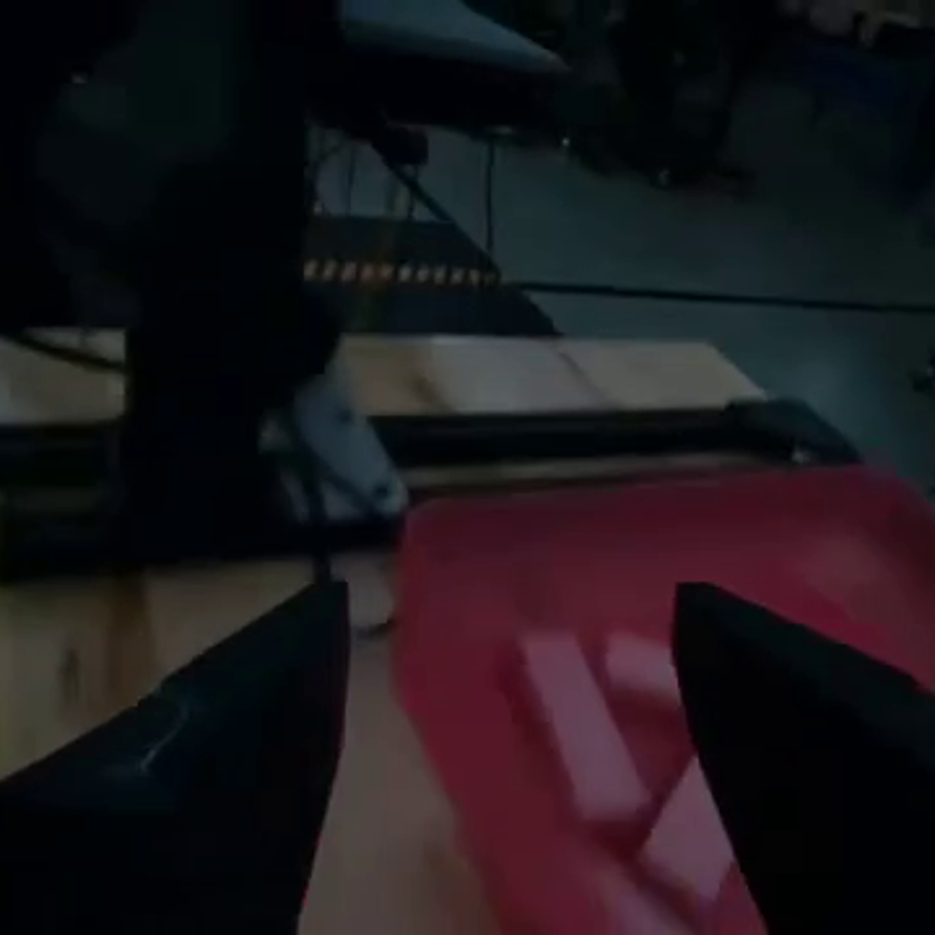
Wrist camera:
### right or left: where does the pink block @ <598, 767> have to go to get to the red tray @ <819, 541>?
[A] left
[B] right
B

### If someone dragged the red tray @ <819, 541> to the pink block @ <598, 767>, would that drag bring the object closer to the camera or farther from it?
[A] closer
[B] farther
A

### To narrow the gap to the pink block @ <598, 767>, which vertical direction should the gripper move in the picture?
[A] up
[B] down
B

